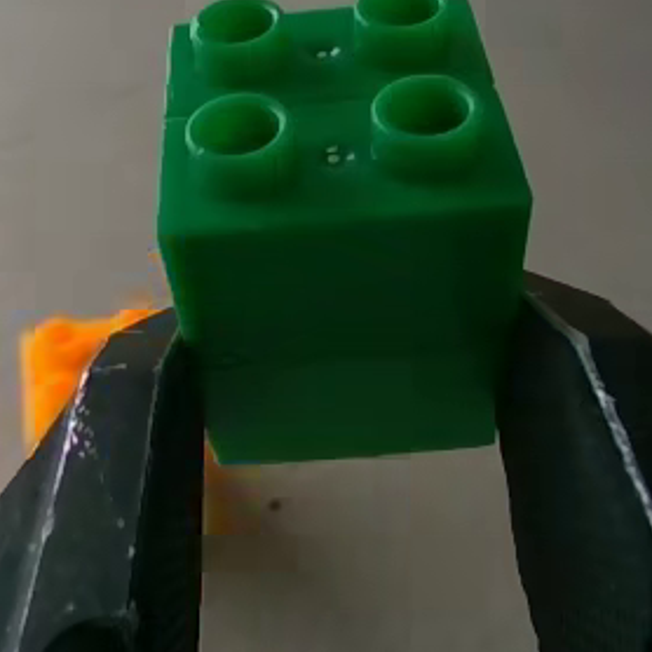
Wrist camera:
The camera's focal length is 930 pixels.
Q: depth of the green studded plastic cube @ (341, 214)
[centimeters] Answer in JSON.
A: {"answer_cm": 8.1}
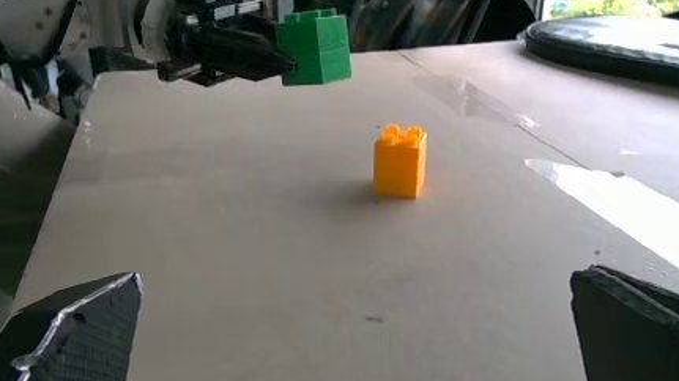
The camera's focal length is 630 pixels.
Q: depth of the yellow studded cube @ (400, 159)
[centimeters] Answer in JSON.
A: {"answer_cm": 40.9}
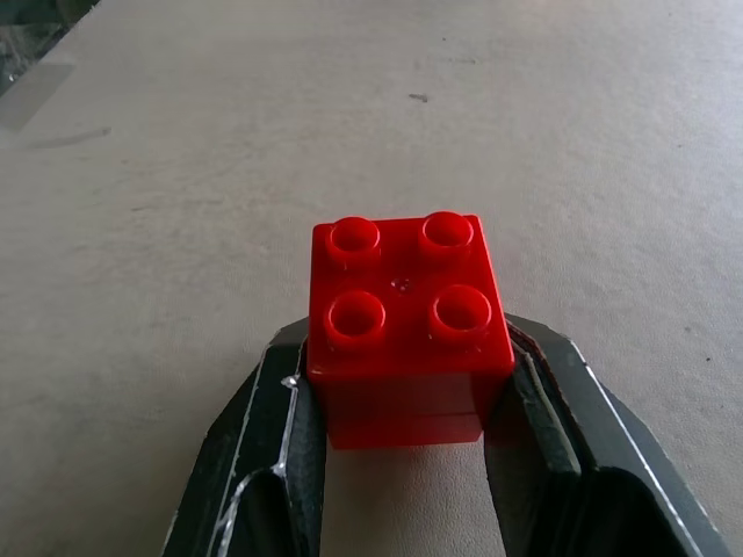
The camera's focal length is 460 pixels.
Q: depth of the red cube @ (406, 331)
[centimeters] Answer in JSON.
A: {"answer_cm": 7.2}
